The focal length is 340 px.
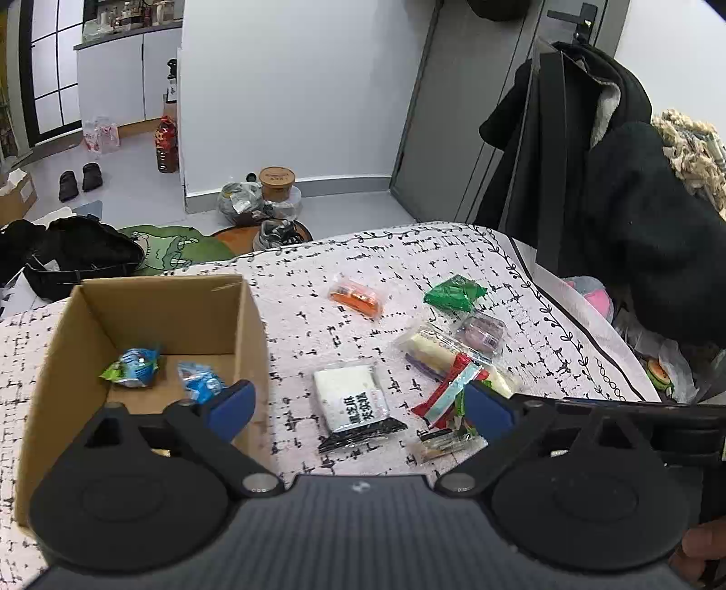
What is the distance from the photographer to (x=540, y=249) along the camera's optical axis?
16.41 inches

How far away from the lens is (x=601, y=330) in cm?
35.2

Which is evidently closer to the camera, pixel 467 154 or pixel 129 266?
pixel 129 266

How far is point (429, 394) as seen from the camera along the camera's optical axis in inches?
11.80

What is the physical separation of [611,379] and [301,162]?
129.5 centimetres

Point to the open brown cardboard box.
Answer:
[254, 326]

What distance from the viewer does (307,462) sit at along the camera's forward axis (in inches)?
9.52

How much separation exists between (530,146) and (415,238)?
245 millimetres

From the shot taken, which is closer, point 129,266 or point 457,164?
point 129,266

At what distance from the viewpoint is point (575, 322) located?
37.7 cm

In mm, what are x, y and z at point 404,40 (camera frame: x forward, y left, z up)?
(1012, -175, 1021)

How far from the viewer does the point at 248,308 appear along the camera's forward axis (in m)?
0.227

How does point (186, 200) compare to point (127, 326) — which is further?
point (186, 200)

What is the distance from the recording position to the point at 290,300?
34.5cm

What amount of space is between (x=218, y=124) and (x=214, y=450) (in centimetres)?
127.5

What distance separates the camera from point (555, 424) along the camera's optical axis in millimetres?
79

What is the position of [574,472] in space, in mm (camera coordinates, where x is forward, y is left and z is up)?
(54, -45, -36)

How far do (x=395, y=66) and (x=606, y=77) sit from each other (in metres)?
0.983
